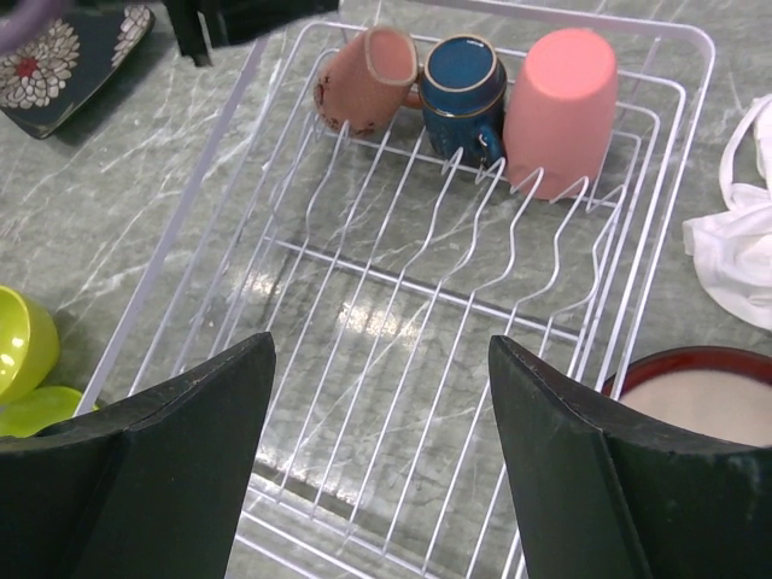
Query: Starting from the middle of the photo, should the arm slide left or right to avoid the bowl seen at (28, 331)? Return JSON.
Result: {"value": "right"}
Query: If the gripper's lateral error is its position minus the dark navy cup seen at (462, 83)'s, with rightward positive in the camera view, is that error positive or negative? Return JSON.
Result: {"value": "negative"}
